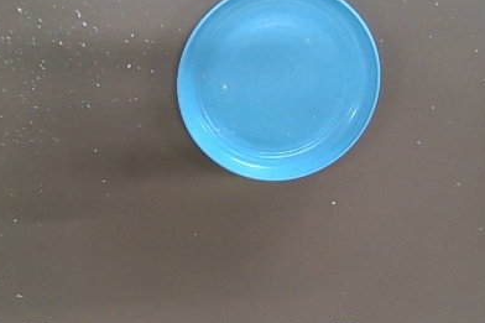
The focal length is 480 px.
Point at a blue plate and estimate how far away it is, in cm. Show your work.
Position in the image: (278, 79)
Edges: (206, 153), (351, 7)
Span in the image = sqrt((351 - 206)^2 + (153 - 7)^2) = 206 px
True span ≈ 19.8 cm
Distance from the camera = focal length * true span / span in the image = 480 * 19.8 / 206 = 46.1 cm
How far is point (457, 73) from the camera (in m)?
0.502
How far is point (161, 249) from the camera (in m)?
0.553
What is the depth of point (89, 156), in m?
0.504
